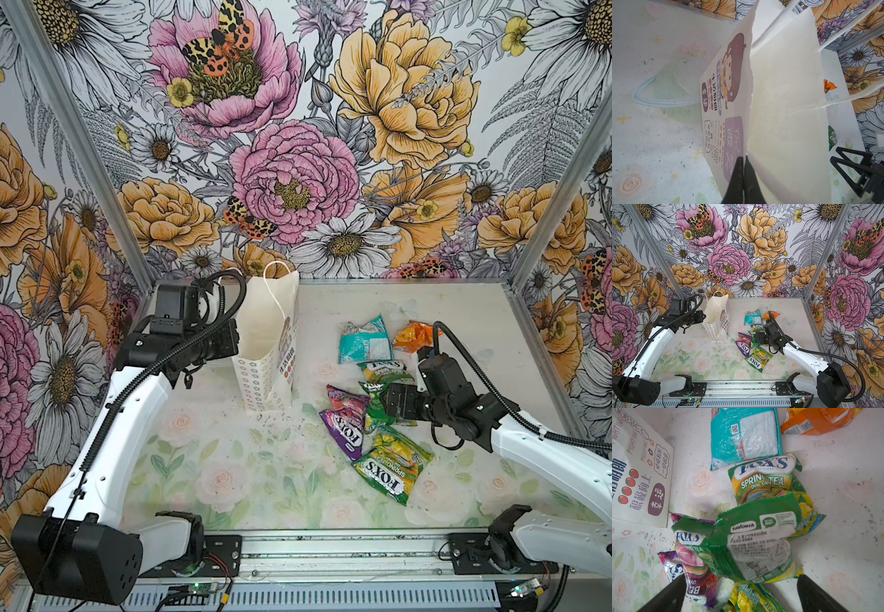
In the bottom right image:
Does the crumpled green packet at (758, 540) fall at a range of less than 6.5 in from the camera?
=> yes
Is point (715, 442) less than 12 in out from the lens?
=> yes
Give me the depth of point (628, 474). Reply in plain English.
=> 8.1 in.
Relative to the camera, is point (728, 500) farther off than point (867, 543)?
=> yes
